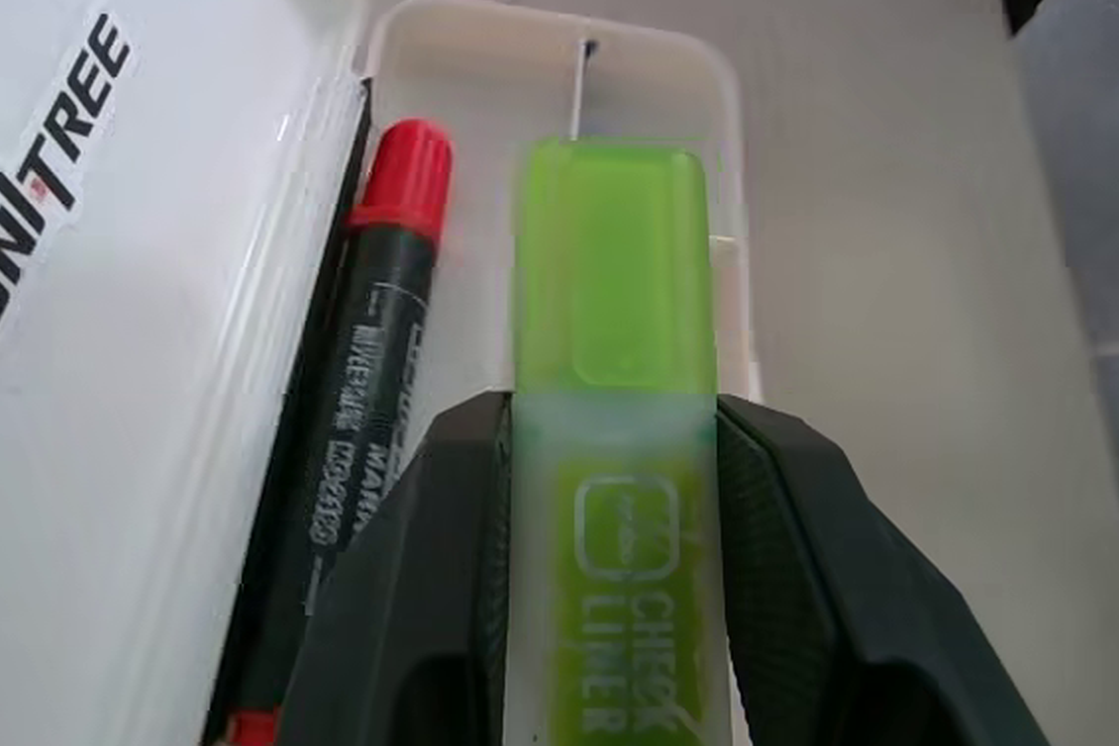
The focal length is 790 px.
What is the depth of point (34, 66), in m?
0.099
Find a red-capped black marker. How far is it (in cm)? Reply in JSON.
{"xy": [357, 410], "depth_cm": 14.5}
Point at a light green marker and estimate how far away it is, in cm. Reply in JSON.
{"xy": [618, 689], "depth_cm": 8.3}
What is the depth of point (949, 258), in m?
0.194
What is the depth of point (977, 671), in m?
0.063
